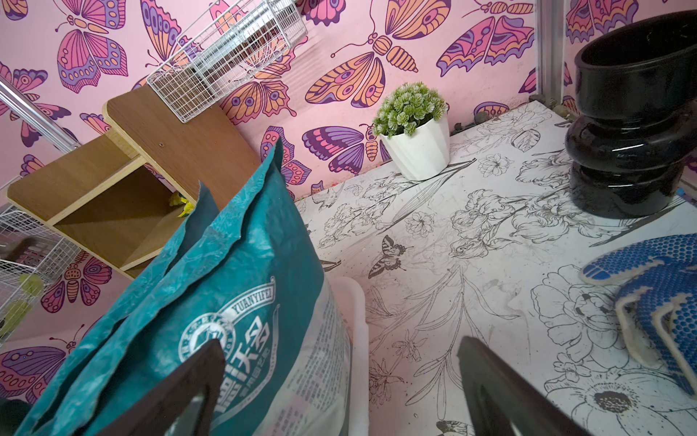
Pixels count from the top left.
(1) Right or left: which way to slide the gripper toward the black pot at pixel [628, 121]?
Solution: right
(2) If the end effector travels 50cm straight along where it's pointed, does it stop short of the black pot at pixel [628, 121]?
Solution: no
